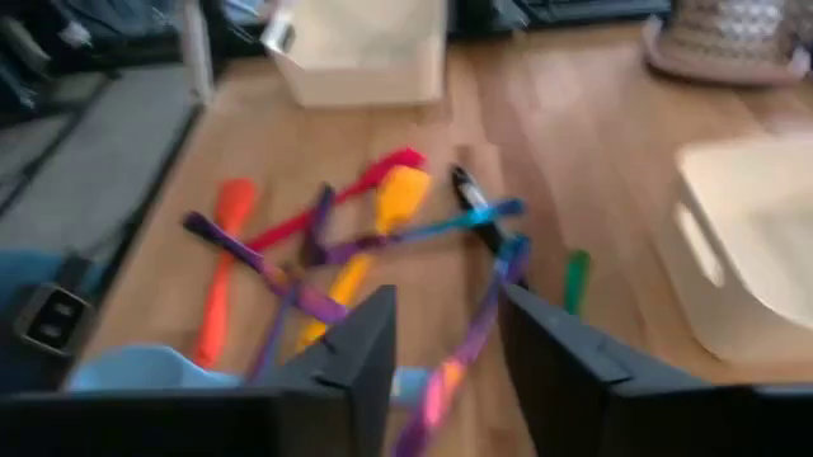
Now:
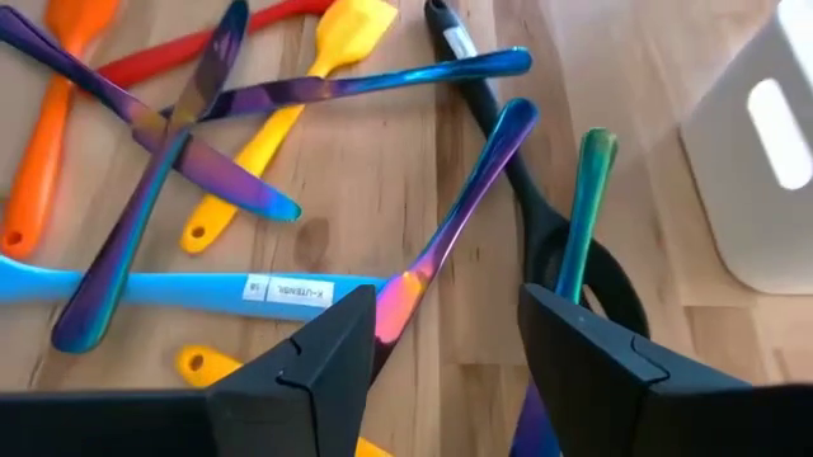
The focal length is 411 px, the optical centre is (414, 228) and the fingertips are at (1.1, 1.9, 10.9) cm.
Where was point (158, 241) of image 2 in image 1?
[283, 352]
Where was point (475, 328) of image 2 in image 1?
[499, 403]
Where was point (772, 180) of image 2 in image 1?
[709, 282]
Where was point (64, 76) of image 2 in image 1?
[226, 250]
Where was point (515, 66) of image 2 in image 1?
[514, 212]
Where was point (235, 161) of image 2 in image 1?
[327, 295]
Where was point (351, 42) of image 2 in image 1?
[399, 205]
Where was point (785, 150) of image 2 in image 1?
[709, 261]
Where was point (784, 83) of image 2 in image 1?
[694, 212]
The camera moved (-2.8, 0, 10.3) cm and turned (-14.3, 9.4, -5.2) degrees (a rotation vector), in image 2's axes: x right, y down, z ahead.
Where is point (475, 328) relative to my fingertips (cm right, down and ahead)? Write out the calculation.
Same point in image 1: (499, 403)
Lens distortion: small
Without the rotation = (499, 403) rotated by (14.3, -9.4, 5.2) degrees = (416, 293)
Shift in x = 416 - 475 = -59 px
Pixels from centre = 416 - 414 = 2 px
Depth = (focal length × move right - pixels from centre × move ahead) / shift = (411 × (-2.8) - 2 × 10.3) / (-59) = (-1150.8 - 20.6) / (-59) = -1171.4 / (-59) = 19.9 cm
Right of the camera = (x - centre x) × depth / focal length = (475 - 414) × 19.9 / 411 = 3.0 cm
Down from the camera = (y - centre y) × depth / focal length = (328 - 228) × 19.9 / 411 = 4.8 cm
From the fingertips = (right, down, depth) - fingertips = (3.0, 4.8, 19.9) - (1.1, 1.9, 10.9) = (1.9, 2.9, 9.0) cm
Between the fingers? no
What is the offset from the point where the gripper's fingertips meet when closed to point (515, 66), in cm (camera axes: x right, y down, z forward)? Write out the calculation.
Same point in image 1: (514, 212)
Lens distortion: small
Without the rotation = (514, 212) rotated by (14.3, -9.4, 5.2) degrees = (453, 114)
Shift in x = 453 - 515 = -62 px
Pixels from centre = 453 - 414 = 39 px
Depth = (focal length × move right - pixels from centre × move ahead) / shift = (411 × (-2.8) - 39 × 10.3) / (-62) = (-1150.8 - 401.7) / (-62) = -1552.5 / (-62) = 25.0 cm
Right of the camera = (x - centre x) × depth / focal length = (515 - 414) × 25.0 / 411 = 6.1 cm
Down from the camera = (y - centre y) × depth / focal length = (66 - 228) × 25.0 / 411 = -9.9 cm
From the fingertips = (right, down, depth) - fingertips = (6.1, -9.9, 25.0) - (1.1, 1.9, 10.9) = (5.0, -11.8, 14.1) cm
Between the fingers? no
